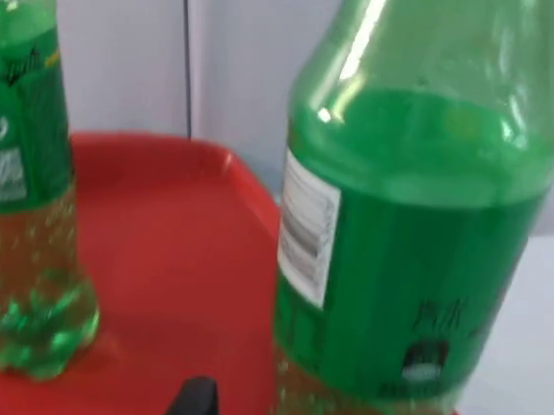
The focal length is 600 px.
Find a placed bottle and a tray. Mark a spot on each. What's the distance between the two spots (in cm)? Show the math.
Placed bottle: pixel (402, 256), depth: about 12.8 cm
Tray: pixel (176, 247), depth: about 36.7 cm
Gap across the image: about 7.5 cm
Depth gap = 36.7 - 12.8 = 23.9 cm
Total distance = sqrt(gap across the image^2 + depth gap^2) = sqrt(7.5^2 + 23.9^2) = 25.0 cm
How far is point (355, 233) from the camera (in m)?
0.131
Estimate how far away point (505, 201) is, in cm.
12.1
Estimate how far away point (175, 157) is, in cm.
43.1
